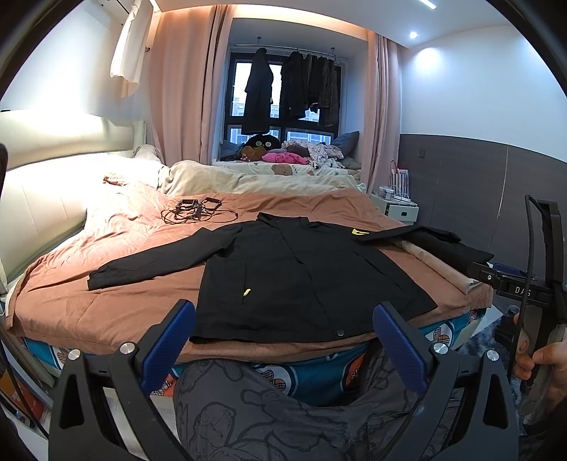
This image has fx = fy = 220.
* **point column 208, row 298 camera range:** 444 mm
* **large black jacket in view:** yes
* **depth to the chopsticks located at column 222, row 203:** no chopsticks visible
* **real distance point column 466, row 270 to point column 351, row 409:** 543 mm
